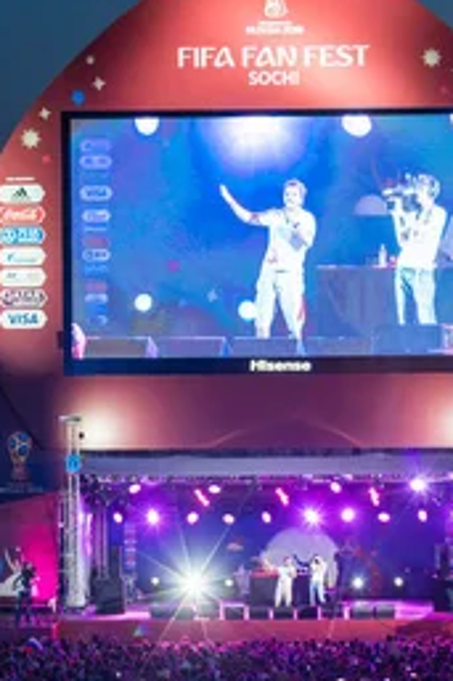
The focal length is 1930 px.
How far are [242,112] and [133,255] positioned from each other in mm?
4457

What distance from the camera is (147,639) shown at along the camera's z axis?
41800 millimetres

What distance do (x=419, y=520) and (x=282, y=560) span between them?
18.1 feet

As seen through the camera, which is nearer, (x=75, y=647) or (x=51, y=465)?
(x=75, y=647)

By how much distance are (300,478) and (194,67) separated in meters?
10.7

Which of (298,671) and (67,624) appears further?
(67,624)

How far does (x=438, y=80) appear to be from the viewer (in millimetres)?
48655

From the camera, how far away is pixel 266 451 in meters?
47.5

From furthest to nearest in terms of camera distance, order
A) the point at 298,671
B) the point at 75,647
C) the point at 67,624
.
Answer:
the point at 67,624 → the point at 75,647 → the point at 298,671

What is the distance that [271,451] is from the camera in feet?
156

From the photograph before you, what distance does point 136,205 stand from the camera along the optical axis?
4802cm

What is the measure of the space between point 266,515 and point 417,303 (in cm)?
803

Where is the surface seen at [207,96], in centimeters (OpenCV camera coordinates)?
(-45, -607, 4872)

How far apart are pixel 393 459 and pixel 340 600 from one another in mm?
3716

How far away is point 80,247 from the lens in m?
48.2

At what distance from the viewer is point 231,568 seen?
52354 millimetres

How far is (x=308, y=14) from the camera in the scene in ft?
161

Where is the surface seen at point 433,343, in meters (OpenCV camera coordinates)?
(5.09, 0.06, 47.61)

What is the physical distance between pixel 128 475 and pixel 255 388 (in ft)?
12.7

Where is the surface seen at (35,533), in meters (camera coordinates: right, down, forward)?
(-4.54, 4.60, 46.09)

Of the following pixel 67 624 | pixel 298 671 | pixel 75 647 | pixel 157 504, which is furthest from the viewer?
pixel 157 504

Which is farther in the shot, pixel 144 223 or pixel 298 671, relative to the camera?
pixel 144 223

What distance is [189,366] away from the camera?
47953 millimetres
